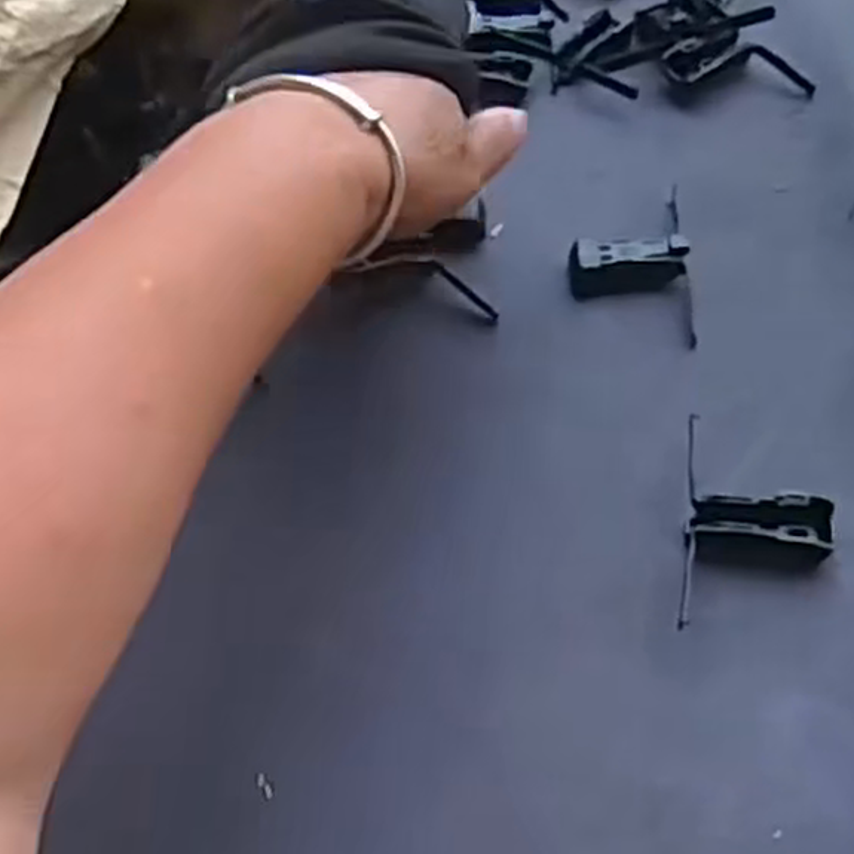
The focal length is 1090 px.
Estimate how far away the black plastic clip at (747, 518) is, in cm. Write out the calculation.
Edge pixels: (688, 421), (688, 622)
Physical span: about 7.0 cm
Span in the image = 622 - 421 = 201 px
Depth = focal length * physical span / span in the image = 1090 * 7.0 / 201 = 38.0 cm
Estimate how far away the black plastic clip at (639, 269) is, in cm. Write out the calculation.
Edge pixels: (672, 189), (694, 349)
Physical span: about 6.7 cm
Span in the image = sqrt((694 - 672)^2 + (349 - 189)^2) = 162 px
Depth = focal length * physical span / span in the image = 1090 * 6.7 / 162 = 45.1 cm
